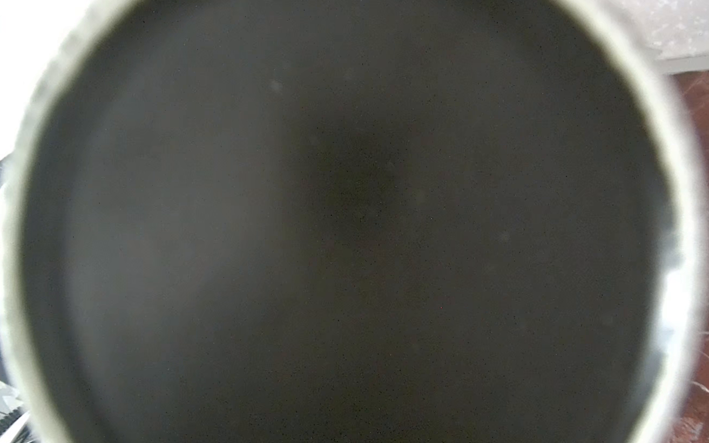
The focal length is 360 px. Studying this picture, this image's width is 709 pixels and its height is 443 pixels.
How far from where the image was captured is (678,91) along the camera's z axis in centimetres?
45.0

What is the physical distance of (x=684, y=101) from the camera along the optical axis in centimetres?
43.6

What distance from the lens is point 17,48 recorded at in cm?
47.3

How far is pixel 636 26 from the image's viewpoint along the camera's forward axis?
51.2cm

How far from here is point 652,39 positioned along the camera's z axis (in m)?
0.512

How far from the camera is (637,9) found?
1.625 ft

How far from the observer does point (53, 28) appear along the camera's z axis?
47.9 cm

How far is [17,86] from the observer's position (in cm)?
48.1
